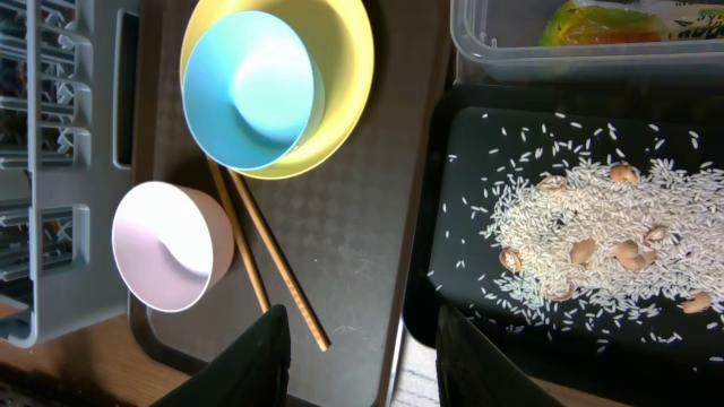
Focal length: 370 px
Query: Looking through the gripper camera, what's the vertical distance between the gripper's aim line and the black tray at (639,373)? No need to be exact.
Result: Down: 14 centimeters.
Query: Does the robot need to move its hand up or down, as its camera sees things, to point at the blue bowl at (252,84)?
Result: Up.
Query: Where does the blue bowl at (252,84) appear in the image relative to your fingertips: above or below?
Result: Above.
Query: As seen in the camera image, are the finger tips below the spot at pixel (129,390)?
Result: No.
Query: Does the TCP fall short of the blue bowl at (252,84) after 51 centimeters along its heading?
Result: No.
